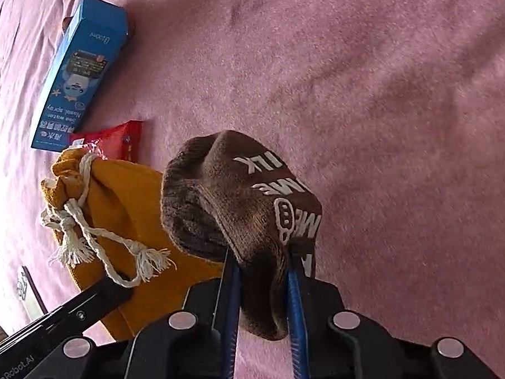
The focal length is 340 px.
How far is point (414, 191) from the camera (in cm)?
16.7
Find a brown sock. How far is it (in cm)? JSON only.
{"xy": [229, 193], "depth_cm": 12.0}
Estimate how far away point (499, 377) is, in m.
0.133
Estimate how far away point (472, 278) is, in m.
0.149
